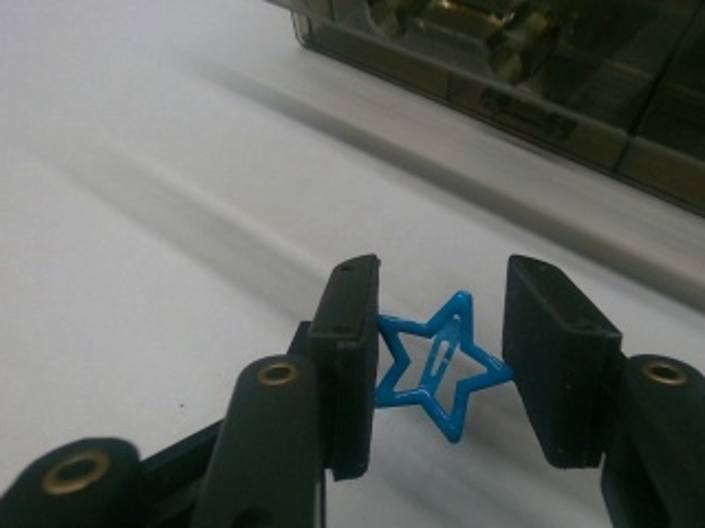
What's the camera's distance to point x=78, y=419?
137 mm

Compared with point x=355, y=84, is point x=150, y=190 farther from the camera? Return a boolean.
false

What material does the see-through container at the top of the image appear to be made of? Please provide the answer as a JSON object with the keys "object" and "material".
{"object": "see-through container", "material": "plastic"}

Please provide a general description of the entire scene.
A black two-jaw gripper is positioned above a plain, pale surface, with a blue star-shaped clip between its jaws. A dark-tinted, see-through container is partly visible along the upper right edge of the image. Soft shadows fall across the surface.

Find the distance between the small blue star-shaped clip at x=437, y=364 and the camera.
113 mm

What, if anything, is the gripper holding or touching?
A blue star-shaped clip

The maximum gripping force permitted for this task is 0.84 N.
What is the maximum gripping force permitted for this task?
0.84 N

